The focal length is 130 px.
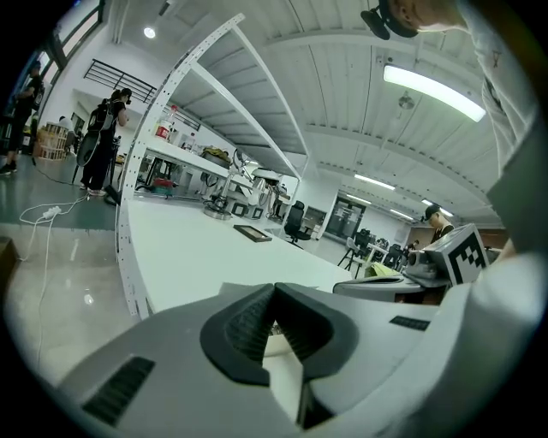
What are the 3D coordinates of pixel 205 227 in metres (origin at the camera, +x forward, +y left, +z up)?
(0.451, 0.248, -0.037)

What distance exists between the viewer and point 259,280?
0.892 ft

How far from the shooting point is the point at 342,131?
2.139 meters

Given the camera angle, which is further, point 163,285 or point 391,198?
point 391,198

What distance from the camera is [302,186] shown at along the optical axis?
4.583 meters

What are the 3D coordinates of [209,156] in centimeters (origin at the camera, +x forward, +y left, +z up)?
(94.2, 51.7, 50.5)

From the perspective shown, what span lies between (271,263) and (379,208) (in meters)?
5.551

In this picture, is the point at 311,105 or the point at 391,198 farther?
the point at 391,198

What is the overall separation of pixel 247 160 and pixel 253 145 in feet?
1.655

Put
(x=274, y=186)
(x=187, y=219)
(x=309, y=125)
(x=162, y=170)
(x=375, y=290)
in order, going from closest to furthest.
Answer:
(x=375, y=290) < (x=187, y=219) < (x=274, y=186) < (x=309, y=125) < (x=162, y=170)

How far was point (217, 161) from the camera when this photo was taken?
3.308 feet

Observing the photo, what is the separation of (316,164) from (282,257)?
4.464 metres

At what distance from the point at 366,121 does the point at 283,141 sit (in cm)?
159.6

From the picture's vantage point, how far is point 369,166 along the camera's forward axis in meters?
2.995

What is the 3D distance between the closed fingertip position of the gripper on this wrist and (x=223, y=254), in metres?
0.256

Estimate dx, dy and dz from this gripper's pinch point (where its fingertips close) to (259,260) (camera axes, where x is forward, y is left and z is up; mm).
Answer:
(255, 47, -73)

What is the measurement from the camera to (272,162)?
1602 mm

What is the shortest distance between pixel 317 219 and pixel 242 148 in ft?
12.043

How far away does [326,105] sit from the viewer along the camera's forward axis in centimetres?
173.3

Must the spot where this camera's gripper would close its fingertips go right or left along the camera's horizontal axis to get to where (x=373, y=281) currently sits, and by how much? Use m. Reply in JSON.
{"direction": "right", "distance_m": 0.140}

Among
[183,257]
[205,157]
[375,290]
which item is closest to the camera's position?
[375,290]

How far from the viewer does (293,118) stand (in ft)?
3.783

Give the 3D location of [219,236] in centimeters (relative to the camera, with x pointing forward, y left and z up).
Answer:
(42.4, 18.1, -6.6)

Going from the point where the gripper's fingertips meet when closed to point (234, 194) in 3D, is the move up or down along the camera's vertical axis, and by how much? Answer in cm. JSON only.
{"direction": "up", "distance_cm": 27.2}

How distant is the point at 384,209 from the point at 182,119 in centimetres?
836.8

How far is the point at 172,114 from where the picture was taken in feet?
1.469
